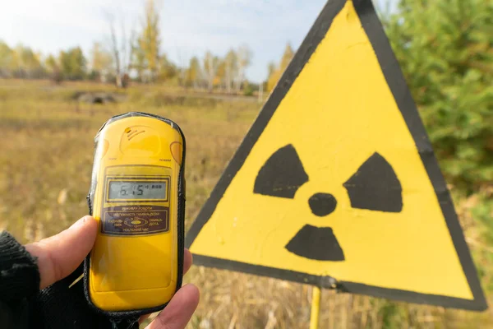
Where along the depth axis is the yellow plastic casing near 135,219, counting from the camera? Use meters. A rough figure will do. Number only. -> 0.22
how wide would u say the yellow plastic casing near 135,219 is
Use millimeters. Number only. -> 53
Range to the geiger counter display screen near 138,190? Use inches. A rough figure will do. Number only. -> 9
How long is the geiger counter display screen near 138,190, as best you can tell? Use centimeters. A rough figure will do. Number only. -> 4
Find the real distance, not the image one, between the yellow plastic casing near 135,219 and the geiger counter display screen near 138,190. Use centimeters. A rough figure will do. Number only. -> 2
